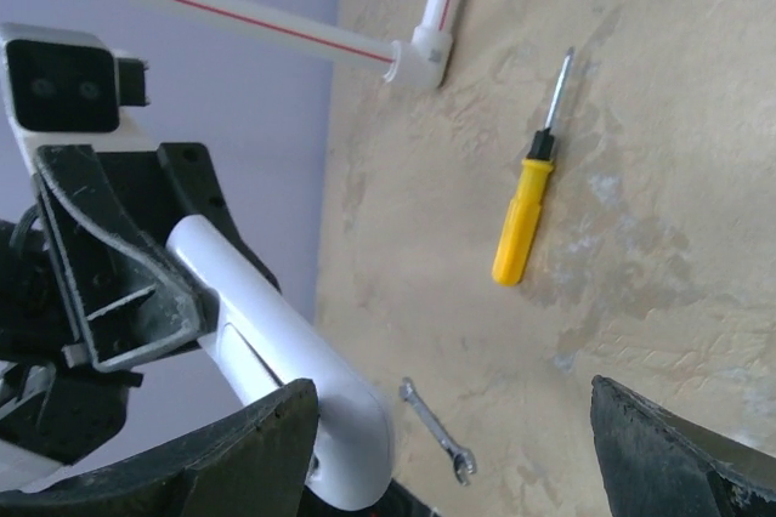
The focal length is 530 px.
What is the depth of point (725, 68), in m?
0.227
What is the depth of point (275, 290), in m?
0.191
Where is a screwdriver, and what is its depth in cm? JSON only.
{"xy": [520, 231], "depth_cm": 32.8}
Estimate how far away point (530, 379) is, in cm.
33.3
